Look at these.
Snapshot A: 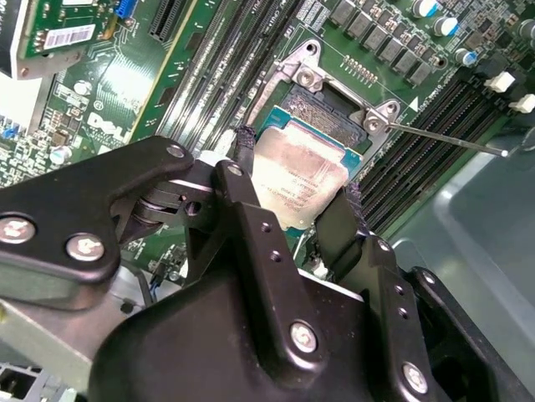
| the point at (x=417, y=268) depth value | 118 millimetres |
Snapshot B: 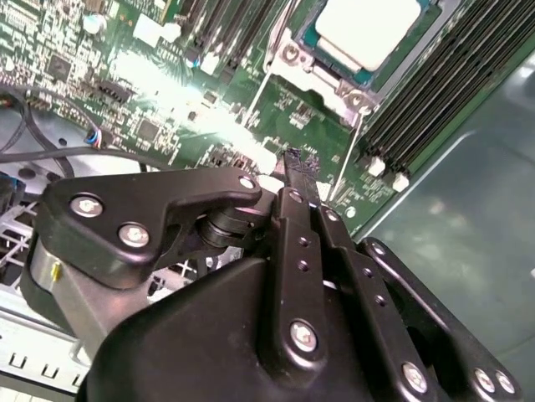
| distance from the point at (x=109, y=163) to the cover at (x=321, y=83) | 155 millimetres |
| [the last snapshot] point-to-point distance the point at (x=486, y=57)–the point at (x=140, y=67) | 196 millimetres |
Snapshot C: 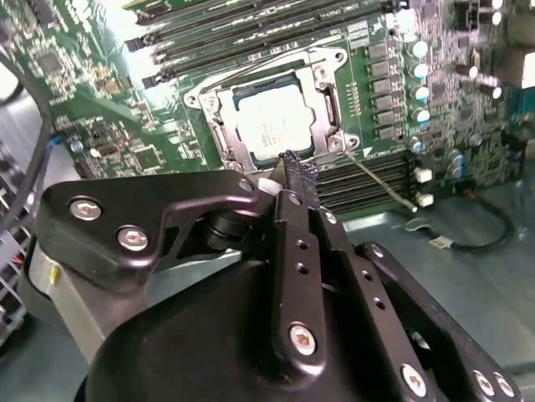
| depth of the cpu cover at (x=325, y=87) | 205 millimetres |
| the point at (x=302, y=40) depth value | 192 millimetres |
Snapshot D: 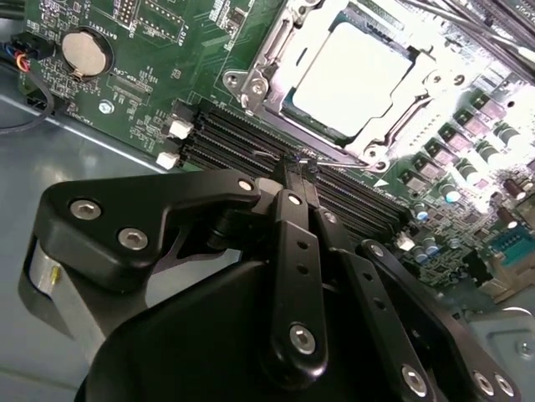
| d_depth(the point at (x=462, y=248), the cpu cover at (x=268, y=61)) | 72 millimetres |
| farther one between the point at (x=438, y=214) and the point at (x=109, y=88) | The point at (x=438, y=214) |
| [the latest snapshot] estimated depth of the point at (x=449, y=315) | 99 millimetres |
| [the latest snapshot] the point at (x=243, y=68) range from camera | 160 millimetres |
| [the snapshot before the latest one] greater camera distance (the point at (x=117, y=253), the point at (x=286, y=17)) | The point at (x=286, y=17) |
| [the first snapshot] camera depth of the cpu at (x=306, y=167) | 142 millimetres |
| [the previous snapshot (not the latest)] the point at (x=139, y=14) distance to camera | 174 millimetres |
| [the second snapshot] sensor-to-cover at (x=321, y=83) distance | 188 millimetres |
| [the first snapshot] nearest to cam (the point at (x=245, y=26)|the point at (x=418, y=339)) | The point at (x=418, y=339) |
